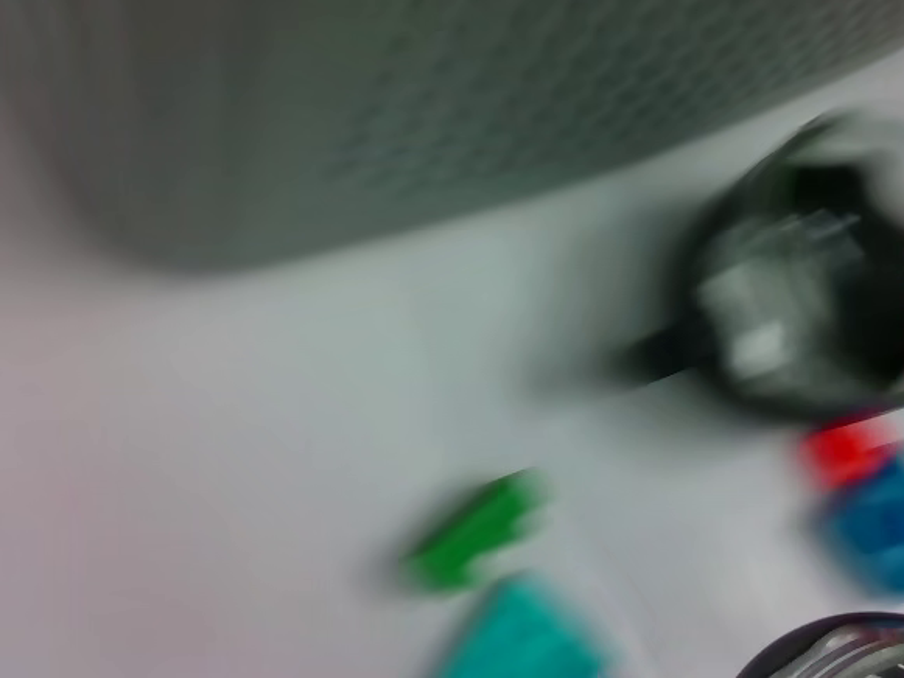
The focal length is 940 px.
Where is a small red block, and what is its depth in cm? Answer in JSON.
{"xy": [845, 453], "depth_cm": 26.2}
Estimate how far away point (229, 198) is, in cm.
18.6
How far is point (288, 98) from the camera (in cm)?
15.0
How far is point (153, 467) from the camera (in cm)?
21.2
